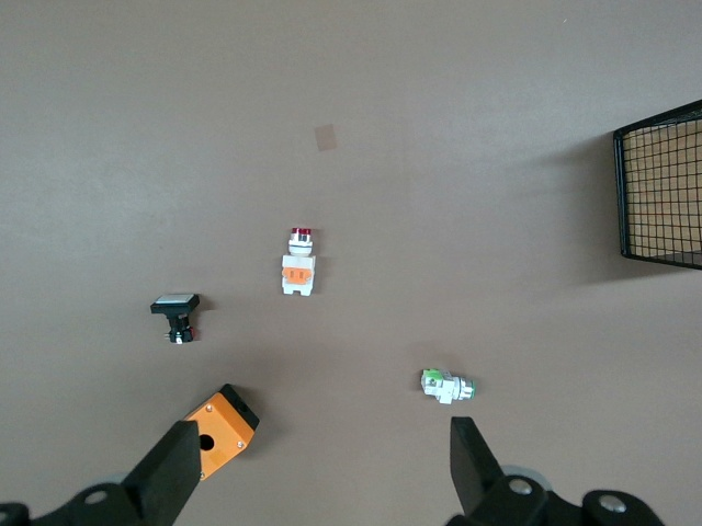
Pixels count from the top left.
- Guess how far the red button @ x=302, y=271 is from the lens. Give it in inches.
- 20.5 inches.
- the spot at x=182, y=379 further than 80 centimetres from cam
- No.
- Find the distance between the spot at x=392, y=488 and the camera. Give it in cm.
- 58.6 centimetres.
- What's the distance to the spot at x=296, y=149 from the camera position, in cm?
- 52.8 centimetres.
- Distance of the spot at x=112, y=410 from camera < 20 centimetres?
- No.
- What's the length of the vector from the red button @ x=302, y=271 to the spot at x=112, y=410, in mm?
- 338 millimetres.
